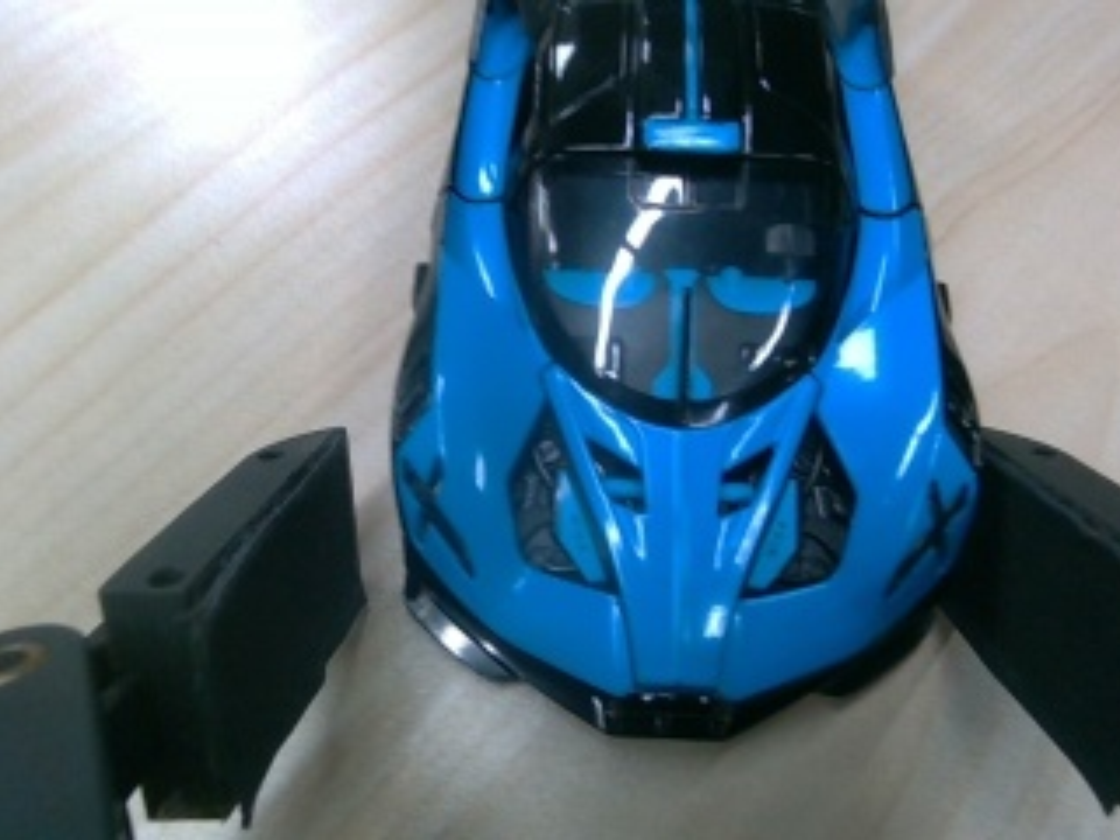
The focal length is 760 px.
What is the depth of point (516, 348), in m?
0.078
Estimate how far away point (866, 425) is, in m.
0.076
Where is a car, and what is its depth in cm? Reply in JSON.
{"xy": [687, 439], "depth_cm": 7.5}
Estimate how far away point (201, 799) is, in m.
0.065
